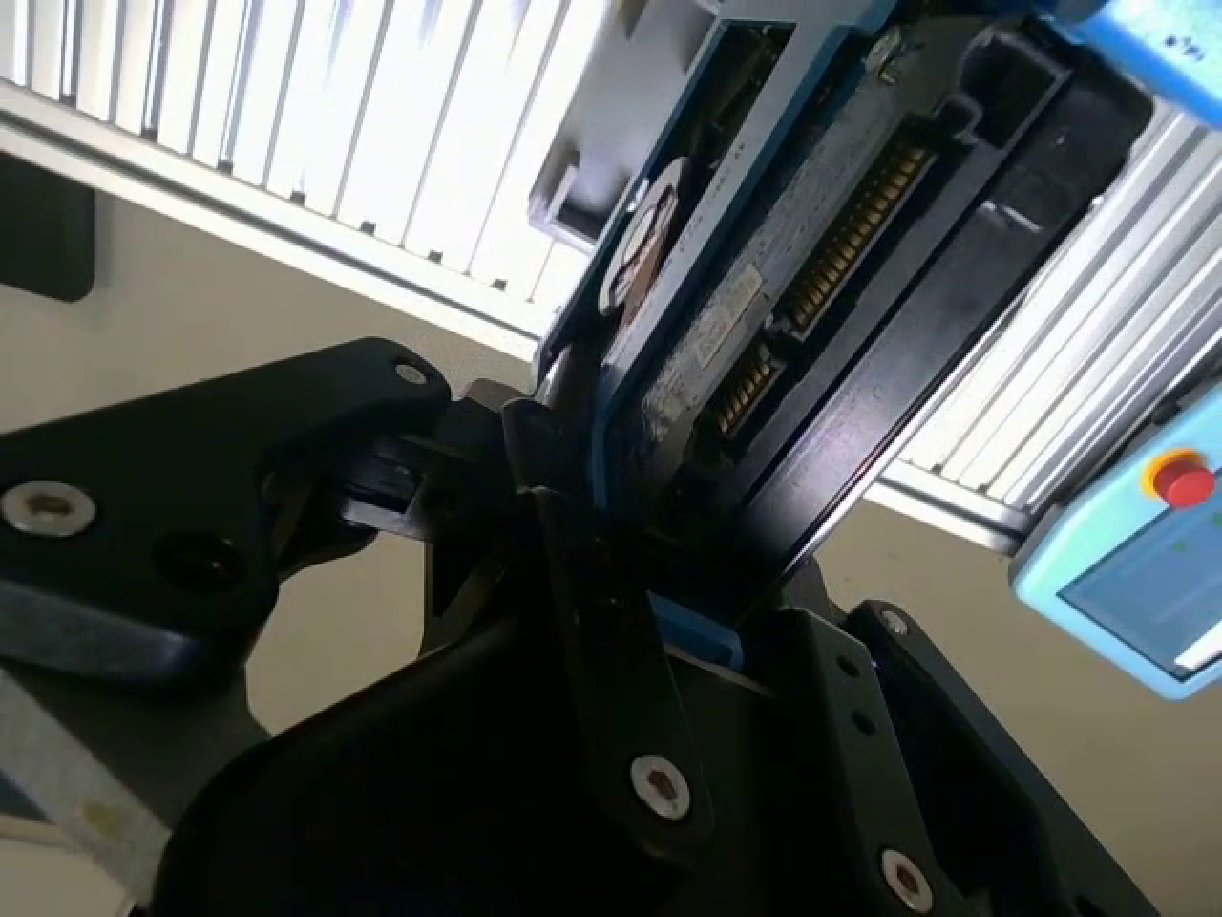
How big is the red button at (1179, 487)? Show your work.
Real size ≈ 2.8 cm
Endpoints: (1166, 501), (1201, 466)
Size in pixels = √((1201 - 1166)² + (501 - 466)²) = 49 px
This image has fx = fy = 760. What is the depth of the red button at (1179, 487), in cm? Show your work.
Distance = focal length × real size / size in pixels = 760 × 2.8 / 49 = 43.4 cm
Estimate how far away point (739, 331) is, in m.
0.108
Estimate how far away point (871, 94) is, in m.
0.097
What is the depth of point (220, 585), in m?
0.068
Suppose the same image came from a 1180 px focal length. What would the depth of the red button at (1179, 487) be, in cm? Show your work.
Distance = focal length × real size / size in pixels = 1180 × 2.8 / 49 = 67.4 cm
